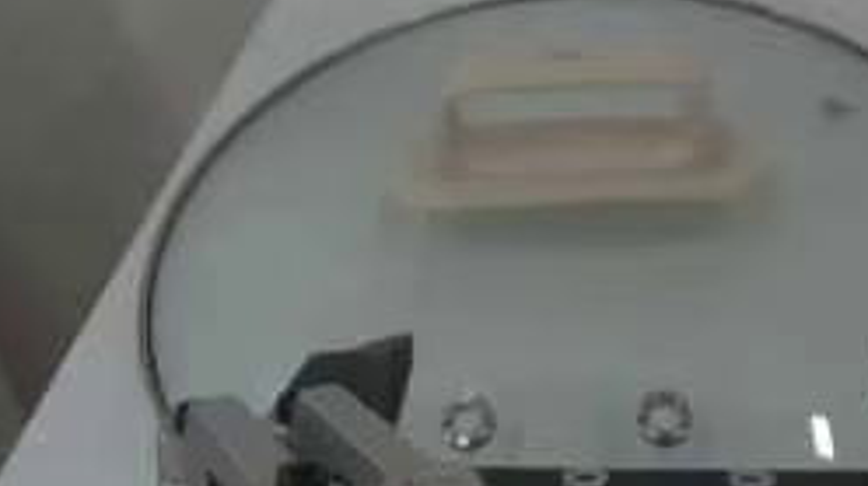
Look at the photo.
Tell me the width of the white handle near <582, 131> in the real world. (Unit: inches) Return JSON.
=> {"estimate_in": 1.9}
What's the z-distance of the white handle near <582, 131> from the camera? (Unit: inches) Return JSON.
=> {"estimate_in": 14.2}
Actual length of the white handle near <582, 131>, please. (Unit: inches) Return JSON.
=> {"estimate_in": 3.7}
